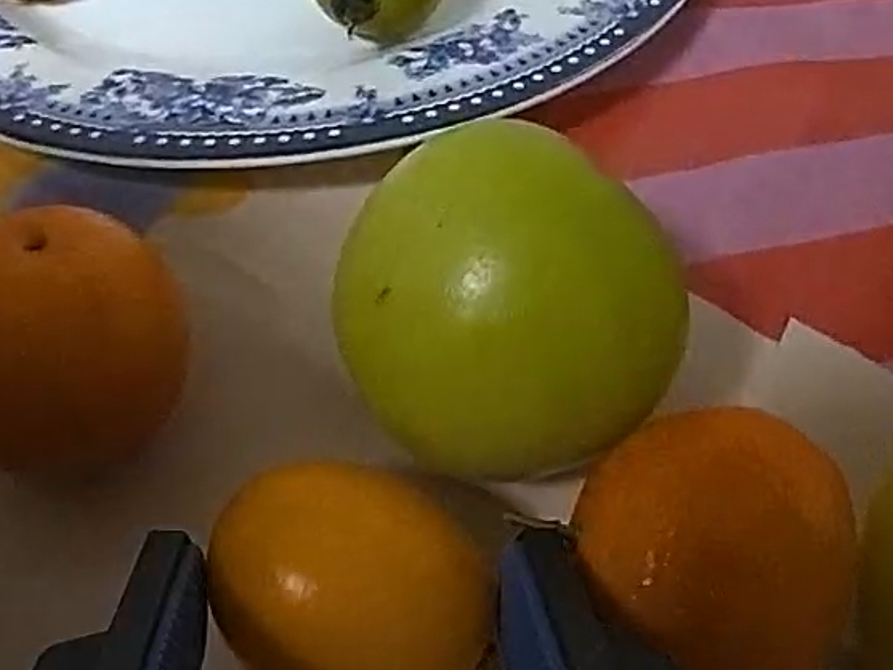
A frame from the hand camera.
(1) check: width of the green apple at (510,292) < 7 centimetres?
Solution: yep
